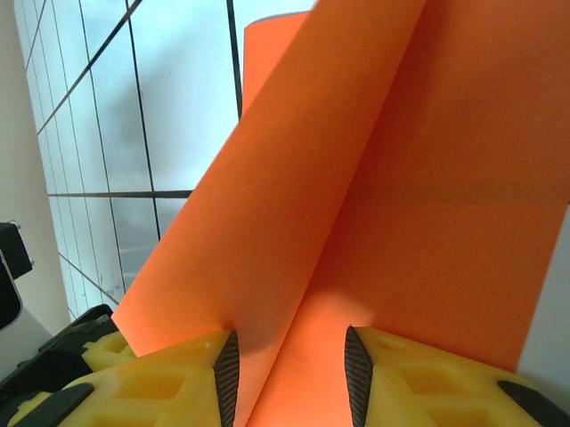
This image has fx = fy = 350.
The picture puts the sheet near [401, 178] at a depth of eight centimetres.
From the lens, the spot at pixel [263, 301] is about nine centimetres away.
From the camera's viewpoint, the farther of the spot at pixel [82, 163] and the spot at pixel [345, 228] is the spot at pixel [82, 163].
Relative to the camera, the spot at pixel [269, 309] is deeper than the spot at pixel [500, 233] by three centimetres.
The spot at pixel [313, 86] has a depth from the camera of seven centimetres.
